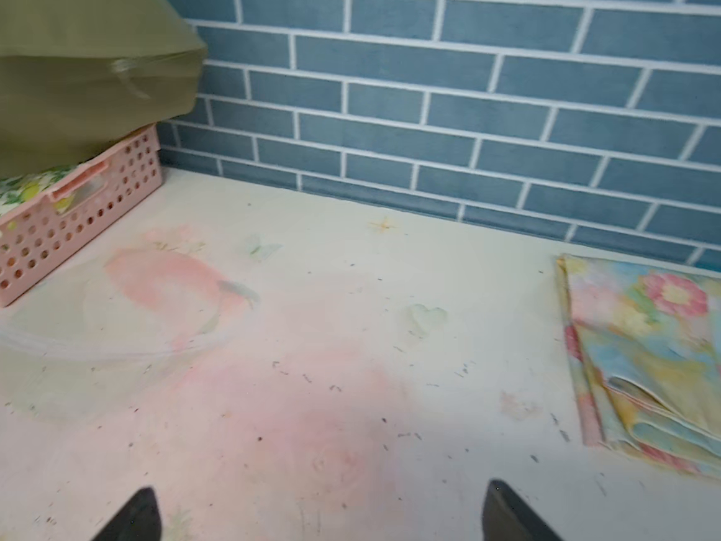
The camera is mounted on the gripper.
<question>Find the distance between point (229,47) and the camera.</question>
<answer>0.483 m</answer>
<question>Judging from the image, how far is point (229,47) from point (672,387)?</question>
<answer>0.530 m</answer>
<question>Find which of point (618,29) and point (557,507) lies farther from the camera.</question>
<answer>point (618,29)</answer>
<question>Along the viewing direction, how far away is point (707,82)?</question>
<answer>0.403 m</answer>
